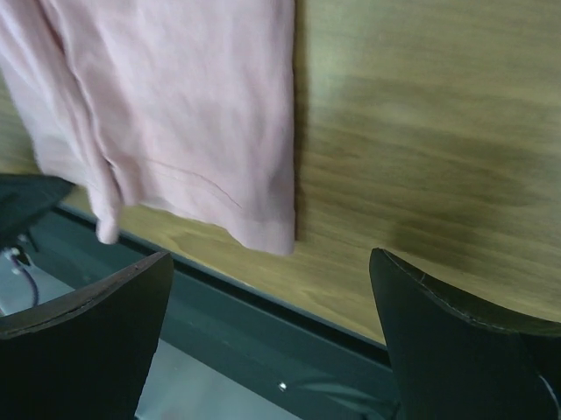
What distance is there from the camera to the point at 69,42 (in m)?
0.187

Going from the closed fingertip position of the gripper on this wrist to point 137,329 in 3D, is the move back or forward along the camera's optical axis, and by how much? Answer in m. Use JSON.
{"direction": "back", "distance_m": 0.038}

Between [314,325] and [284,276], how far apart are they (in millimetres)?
41

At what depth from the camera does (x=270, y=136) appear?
0.156 metres

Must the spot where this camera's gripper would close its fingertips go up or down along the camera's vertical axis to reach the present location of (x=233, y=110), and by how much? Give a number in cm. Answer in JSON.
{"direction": "up", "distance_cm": 6.6}

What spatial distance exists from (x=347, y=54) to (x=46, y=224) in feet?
1.188

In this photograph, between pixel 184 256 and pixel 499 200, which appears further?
pixel 184 256

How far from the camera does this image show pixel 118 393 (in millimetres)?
99

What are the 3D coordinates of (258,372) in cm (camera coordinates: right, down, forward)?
(-2.1, 13.6, 29.4)

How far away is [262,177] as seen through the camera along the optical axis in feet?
0.561

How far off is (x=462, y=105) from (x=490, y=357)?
0.081m

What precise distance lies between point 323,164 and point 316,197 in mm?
18

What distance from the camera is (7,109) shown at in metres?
0.272

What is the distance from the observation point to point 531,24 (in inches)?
3.66

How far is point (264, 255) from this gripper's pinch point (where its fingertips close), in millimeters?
58

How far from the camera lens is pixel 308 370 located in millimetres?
251

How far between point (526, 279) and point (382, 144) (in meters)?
0.076

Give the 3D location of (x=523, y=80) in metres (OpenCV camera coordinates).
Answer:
(0.071, -0.039, 0.100)

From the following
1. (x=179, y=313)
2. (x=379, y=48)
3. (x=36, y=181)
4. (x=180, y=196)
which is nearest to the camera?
(x=379, y=48)

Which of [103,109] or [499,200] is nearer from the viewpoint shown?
[499,200]

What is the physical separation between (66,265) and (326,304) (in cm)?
33.2

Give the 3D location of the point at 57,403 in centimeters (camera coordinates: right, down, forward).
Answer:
(-4.8, 4.1, 7.4)

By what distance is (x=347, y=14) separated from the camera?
11.4 cm

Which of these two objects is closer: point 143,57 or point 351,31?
point 351,31

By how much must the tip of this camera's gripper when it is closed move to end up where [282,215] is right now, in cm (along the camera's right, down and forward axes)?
(0.5, -1.8, 2.7)

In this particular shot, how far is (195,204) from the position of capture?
0.681ft

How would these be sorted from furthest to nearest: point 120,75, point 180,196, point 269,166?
point 180,196, point 120,75, point 269,166
